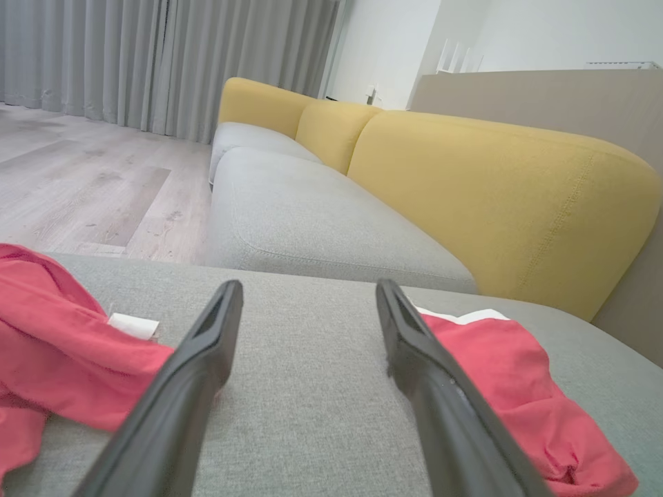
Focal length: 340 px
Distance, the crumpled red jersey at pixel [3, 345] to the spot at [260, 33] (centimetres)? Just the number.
362.9

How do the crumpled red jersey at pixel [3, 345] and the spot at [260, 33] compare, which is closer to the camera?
crumpled red jersey at pixel [3, 345]

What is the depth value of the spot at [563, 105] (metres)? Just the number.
1.063

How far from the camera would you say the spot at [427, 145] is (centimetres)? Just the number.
113.3

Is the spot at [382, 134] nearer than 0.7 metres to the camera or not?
No

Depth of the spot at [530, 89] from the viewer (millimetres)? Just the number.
1179

